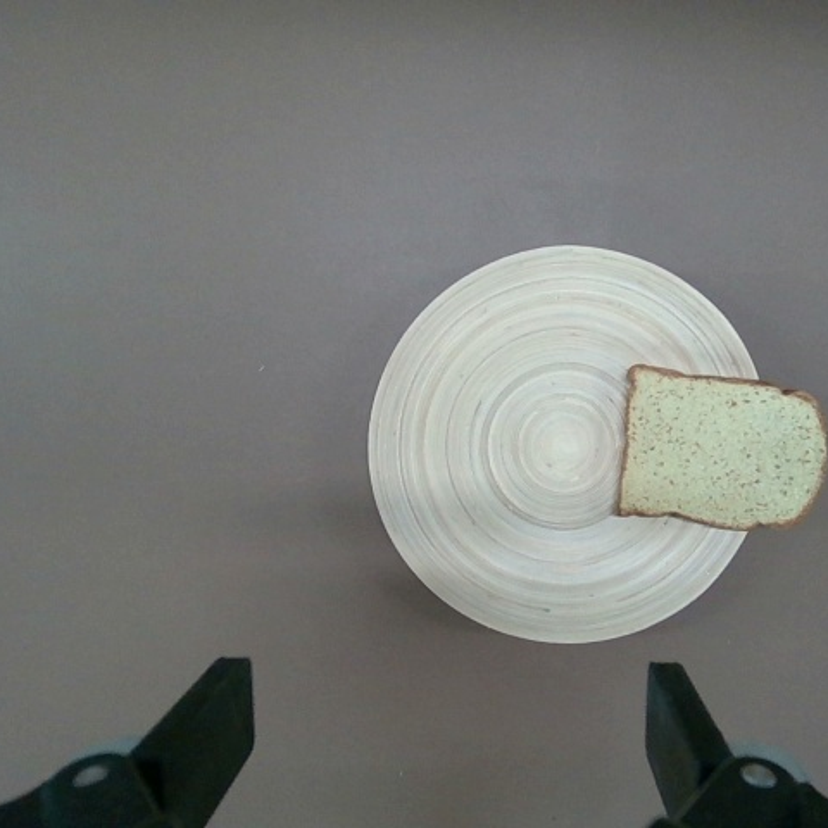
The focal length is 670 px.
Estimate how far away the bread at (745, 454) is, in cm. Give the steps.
Physical size ≈ 13.7 cm
Edge pixels: (626, 439), (825, 465)
Size in the image = √((825 − 626)² + (465 − 439)²) = 201 px
Depth = focal length × physical size ÷ size in the image = 670 × 13.7 ÷ 201 = 45.7 cm
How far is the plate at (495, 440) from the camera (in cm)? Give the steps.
Physical size ≈ 29.6 cm
Edge pixels: (544, 641), (574, 247)
Size in the image = √((574 − 544)² + (641 − 247)²) = 395 px
Depth = focal length × physical size ÷ size in the image = 670 × 29.6 ÷ 395 = 50.2 cm
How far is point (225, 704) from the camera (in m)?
0.136
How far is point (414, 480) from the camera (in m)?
0.514
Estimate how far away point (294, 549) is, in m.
0.546
